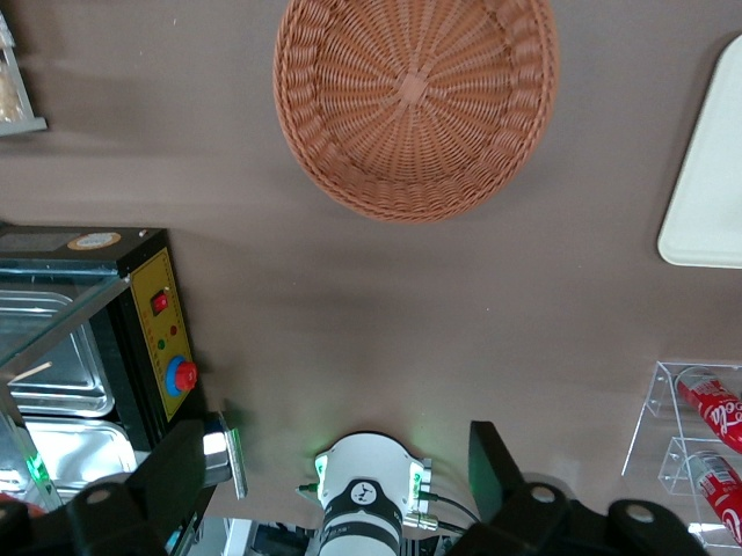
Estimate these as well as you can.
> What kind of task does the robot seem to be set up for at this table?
Serving food and drinks
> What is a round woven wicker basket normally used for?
Holding or carrying items
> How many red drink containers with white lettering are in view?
Two
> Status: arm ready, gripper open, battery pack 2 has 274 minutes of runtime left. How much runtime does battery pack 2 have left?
274 minutes
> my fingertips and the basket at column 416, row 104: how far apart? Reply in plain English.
Estimated at 44.2 centimetres.
